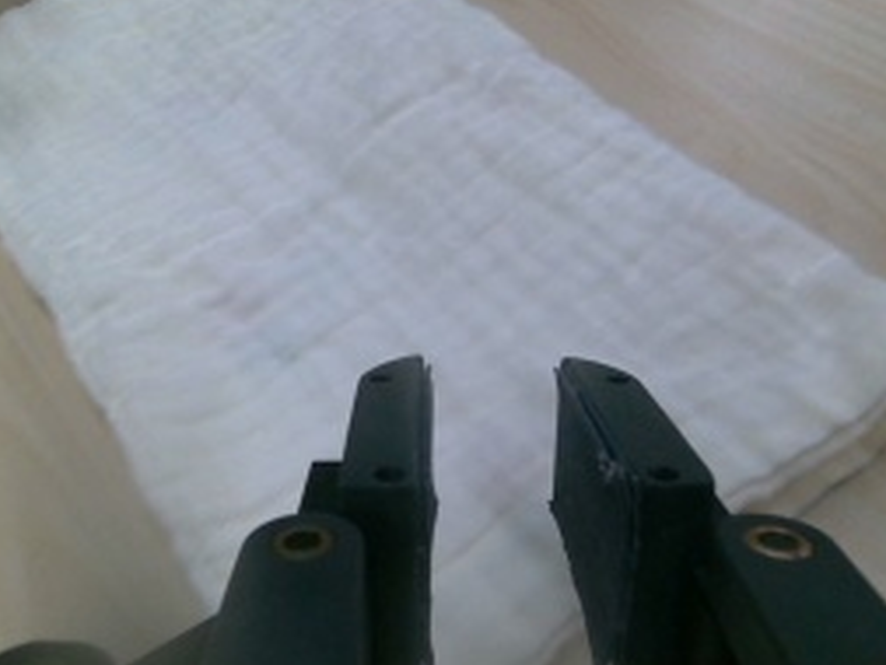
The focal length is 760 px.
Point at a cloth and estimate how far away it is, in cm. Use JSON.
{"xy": [306, 190], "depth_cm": 19.5}
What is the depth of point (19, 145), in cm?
23.2
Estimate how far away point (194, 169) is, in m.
0.208
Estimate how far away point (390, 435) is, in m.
0.082
